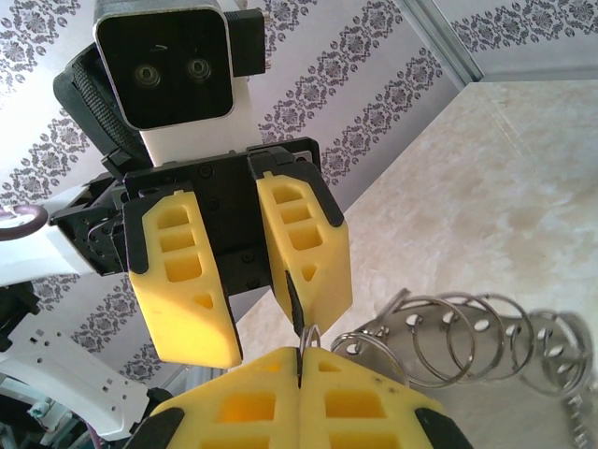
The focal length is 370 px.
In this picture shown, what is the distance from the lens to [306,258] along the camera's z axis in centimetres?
11.8

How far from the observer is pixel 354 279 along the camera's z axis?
1.875ft

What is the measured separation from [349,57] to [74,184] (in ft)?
1.88

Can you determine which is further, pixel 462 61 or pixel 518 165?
pixel 462 61

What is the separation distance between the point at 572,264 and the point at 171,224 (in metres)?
0.36

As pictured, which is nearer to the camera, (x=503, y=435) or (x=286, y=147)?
(x=286, y=147)

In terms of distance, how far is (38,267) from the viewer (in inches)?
11.25

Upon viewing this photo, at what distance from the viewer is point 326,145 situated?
74.5 cm

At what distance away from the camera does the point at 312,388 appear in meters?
0.07

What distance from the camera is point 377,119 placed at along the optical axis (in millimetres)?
743

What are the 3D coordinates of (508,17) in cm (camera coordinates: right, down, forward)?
(31.3, -31.5, 54.3)

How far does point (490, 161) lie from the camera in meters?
0.51

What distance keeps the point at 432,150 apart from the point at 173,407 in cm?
65.4

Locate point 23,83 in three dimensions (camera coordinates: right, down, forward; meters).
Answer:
(-0.465, -0.244, 0.614)

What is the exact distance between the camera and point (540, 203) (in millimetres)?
399

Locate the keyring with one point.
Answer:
(467, 338)

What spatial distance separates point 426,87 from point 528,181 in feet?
1.25

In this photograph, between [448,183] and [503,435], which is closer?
[503,435]
